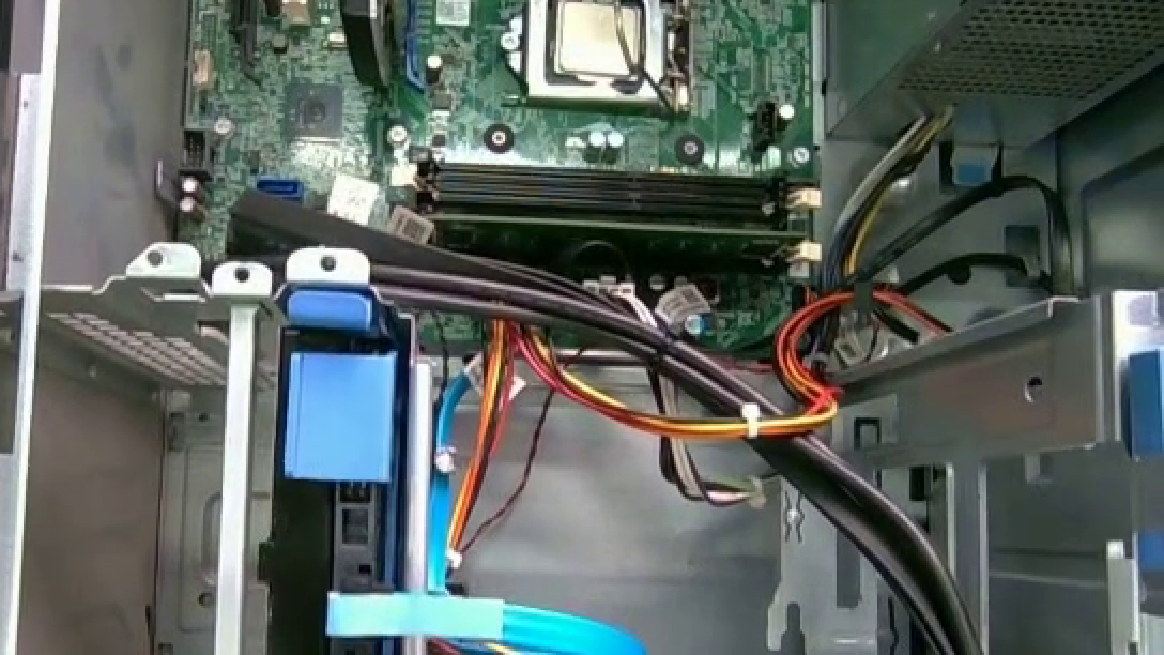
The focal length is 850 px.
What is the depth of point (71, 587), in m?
0.241
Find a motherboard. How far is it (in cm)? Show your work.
Position in the image: (580, 103)
Endpoints: (185, 142), (812, 142)
Size in the image = 812 − 185 = 627 px
Physical size ≈ 24.3 cm
Depth = focal length × physical size / size in the image = 850 × 24.3 / 627 = 32.9 cm
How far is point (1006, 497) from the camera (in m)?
0.214
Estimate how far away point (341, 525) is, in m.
0.179
